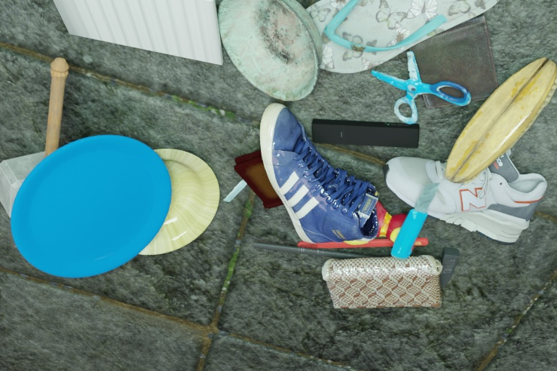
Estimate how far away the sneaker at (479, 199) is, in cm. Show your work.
Edge pixels: (388, 161), (533, 214)
True size parallel to the image plane ~ 21.5 cm
Size in pixels = sqrt((533 - 388)**2 + (214 - 161)**2) = 154 px
Focal length ~ 690 px
Depth = focal length * true size / size in pixels = 690 * 21.5 / 154 = 96.3 cm
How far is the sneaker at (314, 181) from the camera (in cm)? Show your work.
Edge pixels: (260, 127), (378, 233)
True size parallel to the image plane ~ 21.9 cm
Size in pixels = sqrt((378 - 260)**2 + (233 - 127)**2) = 159 px
Depth = focal length * true size / size in pixels = 690 * 21.9 / 159 = 95.0 cm
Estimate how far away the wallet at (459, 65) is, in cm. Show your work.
Edge pixels: (462, 23), (481, 100)
True size parallel to the image plane ~ 10.1 cm
Size in pixels = sqrt((481 - 462)**2 + (100 - 23)**2) = 79 px
Depth = focal length * true size / size in pixels = 690 * 10.1 / 79 = 88.2 cm
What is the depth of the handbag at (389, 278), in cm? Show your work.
Edge pixels: (322, 278), (440, 276)
True size parallel to the image plane ~ 18.7 cm
Size in pixels = sqrt((440 - 322)**2 + (278 - 276)**2) = 118 px
Depth = focal length * true size / size in pixels = 690 * 18.7 / 118 = 109.3 cm
